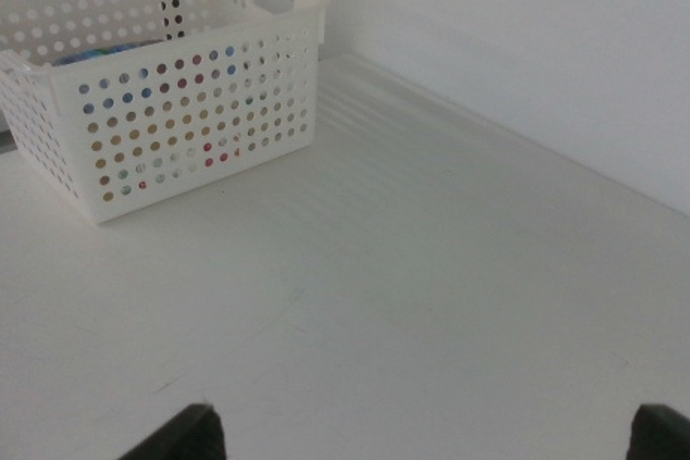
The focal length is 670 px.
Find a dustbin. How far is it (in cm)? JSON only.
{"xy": [156, 112], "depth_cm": 55.1}
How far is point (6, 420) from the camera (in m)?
0.427
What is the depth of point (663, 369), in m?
0.485
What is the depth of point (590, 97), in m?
0.679
